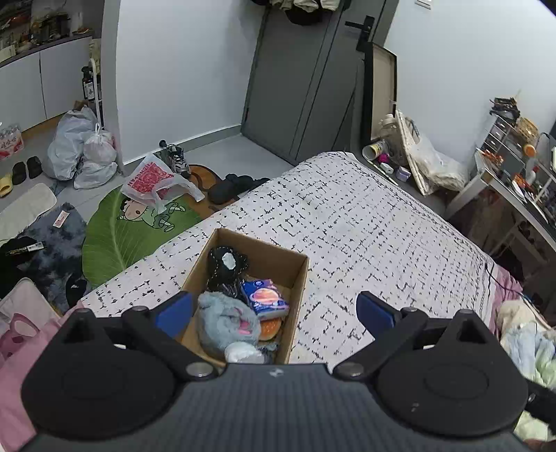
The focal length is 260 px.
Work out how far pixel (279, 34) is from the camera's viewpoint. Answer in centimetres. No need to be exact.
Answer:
124
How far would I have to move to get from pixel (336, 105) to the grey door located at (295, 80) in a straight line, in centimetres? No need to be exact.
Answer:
31
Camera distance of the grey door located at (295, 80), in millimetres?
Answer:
1362
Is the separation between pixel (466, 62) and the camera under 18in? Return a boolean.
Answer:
false
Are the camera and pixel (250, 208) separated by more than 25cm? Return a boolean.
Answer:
true
